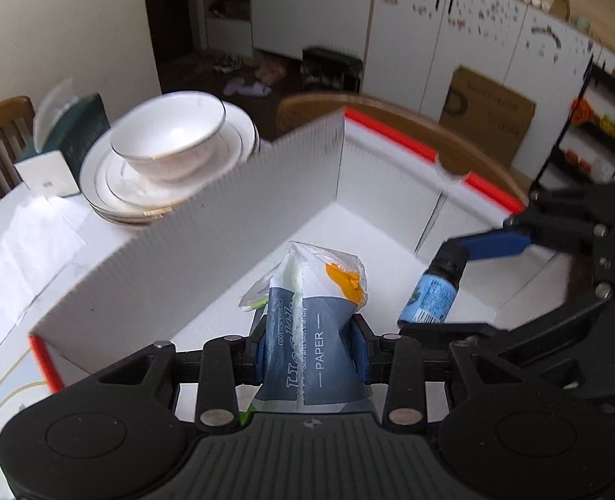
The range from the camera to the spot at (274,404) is 10.4 centimetres.
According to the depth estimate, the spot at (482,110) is 130.4 centimetres from the camera.
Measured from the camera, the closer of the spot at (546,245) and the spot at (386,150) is the spot at (546,245).
